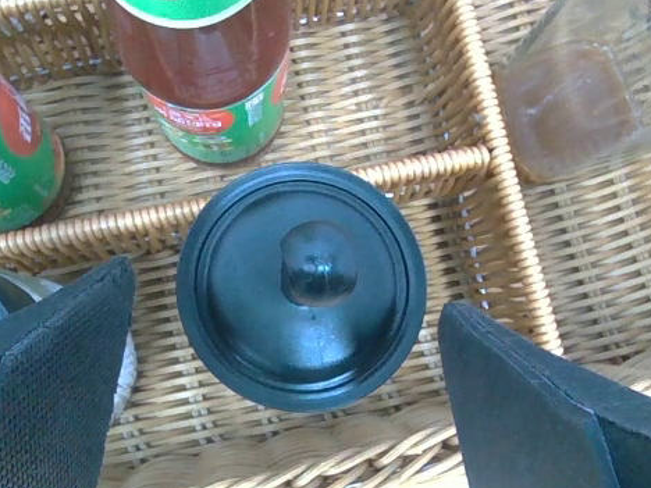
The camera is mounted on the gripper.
Q: Tell me how far into the scene the spot at (557,36) sits, measured from the camera. Use centimetres. Answer in a sentence.
A: It's roughly 19.5 cm from the lens.
Q: How far off is the wicker tray at (341,452) from whoever took this picture, in centimetres? Answer in a sentence.
A: The wicker tray at (341,452) sits about 19.9 cm away.
Q: distance camera the spot at (246,392)
Use centimetres. Tell me briefly.
A: Approximately 14.2 cm.
Q: I'd like the distance from the camera to the spot at (219,102). Use centimetres. Answer in a sentence.
A: That's 17.4 cm.
